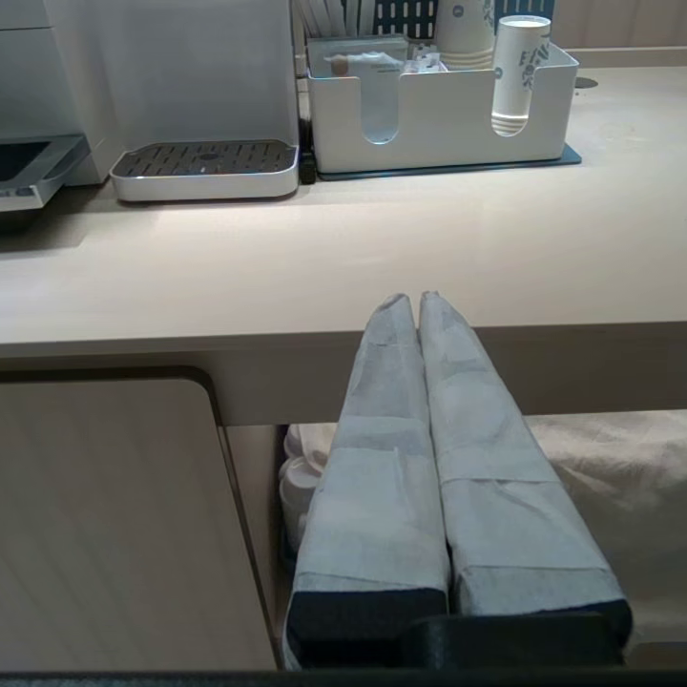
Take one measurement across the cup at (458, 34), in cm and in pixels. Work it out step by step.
Physical size ~ 6.4 cm
Opposite edges: (434, 34), (493, 34)
Size in the image = 493 - 434 = 59 px
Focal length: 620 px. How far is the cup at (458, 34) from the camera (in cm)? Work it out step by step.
Distance = focal length * physical size / size in the image = 620 * 6.4 / 59 = 67.3 cm
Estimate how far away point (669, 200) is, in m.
0.620
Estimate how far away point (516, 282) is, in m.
0.509
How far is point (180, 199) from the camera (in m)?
0.639
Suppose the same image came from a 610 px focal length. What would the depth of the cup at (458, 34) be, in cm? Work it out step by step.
Distance = focal length * physical size / size in the image = 610 * 6.4 / 59 = 66.2 cm
